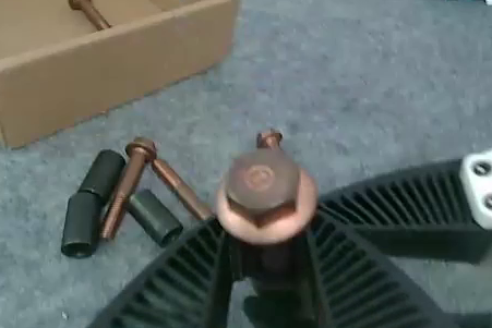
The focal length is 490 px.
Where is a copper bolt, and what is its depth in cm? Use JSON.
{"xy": [142, 152], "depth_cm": 32.5}
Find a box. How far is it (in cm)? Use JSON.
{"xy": [35, 70], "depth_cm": 28.6}
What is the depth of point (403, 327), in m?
0.080
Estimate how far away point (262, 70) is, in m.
0.440
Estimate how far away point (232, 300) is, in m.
0.284
